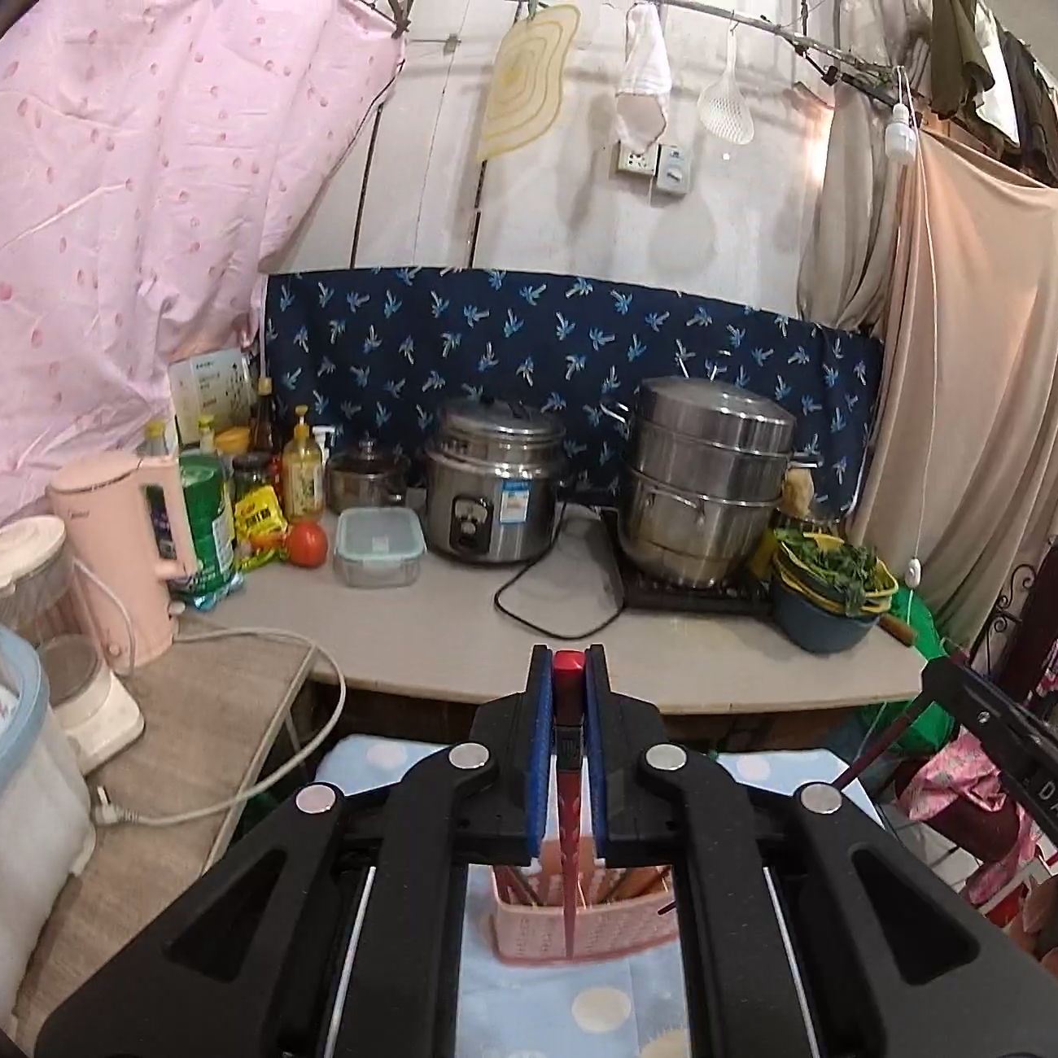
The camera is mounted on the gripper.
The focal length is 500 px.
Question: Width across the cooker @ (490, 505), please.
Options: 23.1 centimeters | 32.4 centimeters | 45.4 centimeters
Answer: 23.1 centimeters

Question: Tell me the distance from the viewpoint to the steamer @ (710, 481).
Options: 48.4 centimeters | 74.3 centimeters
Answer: 74.3 centimeters

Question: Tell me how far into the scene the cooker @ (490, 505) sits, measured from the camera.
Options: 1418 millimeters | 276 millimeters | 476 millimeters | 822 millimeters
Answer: 822 millimeters

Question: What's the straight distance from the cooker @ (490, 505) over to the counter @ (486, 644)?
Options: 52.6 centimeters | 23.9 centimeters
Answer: 23.9 centimeters

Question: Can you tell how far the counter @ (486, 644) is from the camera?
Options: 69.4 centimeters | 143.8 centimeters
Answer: 69.4 centimeters

